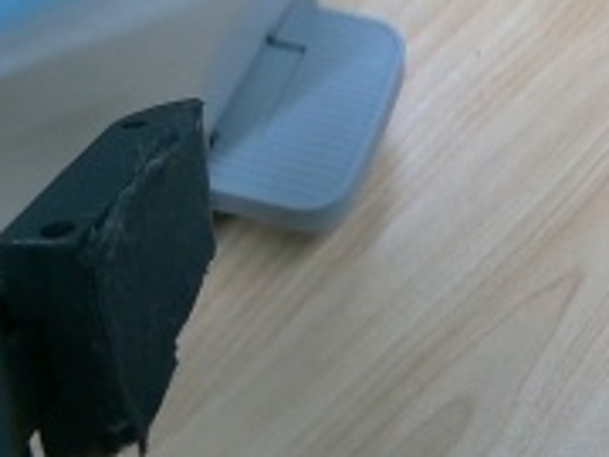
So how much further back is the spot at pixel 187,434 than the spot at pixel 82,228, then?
Depth difference is 11.4 cm.
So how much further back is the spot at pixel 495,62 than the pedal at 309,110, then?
Depth difference is 4.8 cm.
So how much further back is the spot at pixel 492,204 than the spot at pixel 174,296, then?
Depth difference is 12.2 cm.
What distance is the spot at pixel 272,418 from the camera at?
18.9 cm from the camera.
